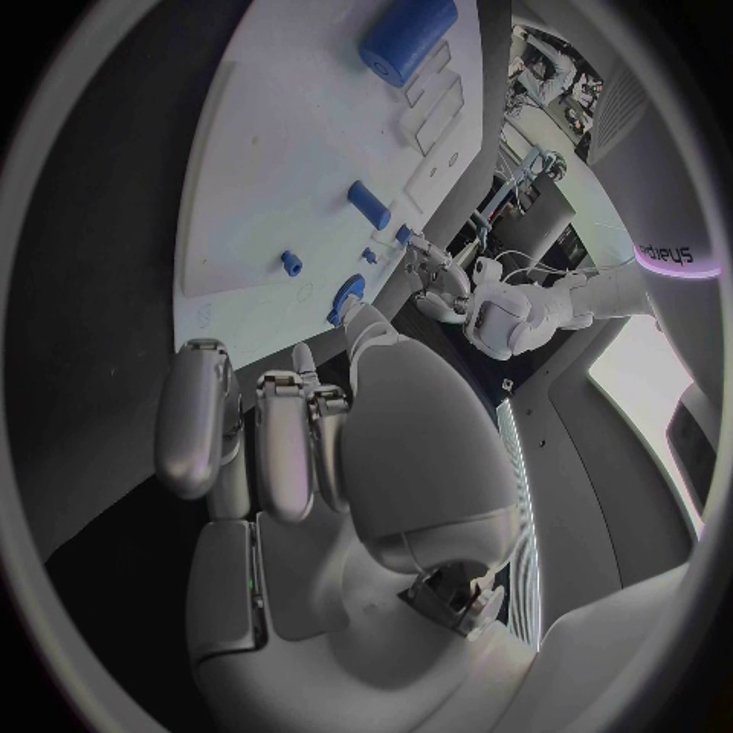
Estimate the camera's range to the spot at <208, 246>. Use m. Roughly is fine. Around 0.09 metres.
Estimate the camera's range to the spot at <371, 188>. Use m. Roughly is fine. Around 0.17 metres.
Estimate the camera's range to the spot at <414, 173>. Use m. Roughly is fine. Around 0.20 metres.
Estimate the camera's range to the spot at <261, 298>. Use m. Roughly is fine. Around 0.17 metres.
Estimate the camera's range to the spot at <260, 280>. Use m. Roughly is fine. Around 0.14 metres.
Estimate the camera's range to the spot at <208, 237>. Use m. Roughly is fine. Around 0.08 metres.
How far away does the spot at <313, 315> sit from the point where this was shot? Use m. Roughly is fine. Around 0.28 metres.
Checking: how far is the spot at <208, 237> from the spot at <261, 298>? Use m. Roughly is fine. Around 0.09 metres.
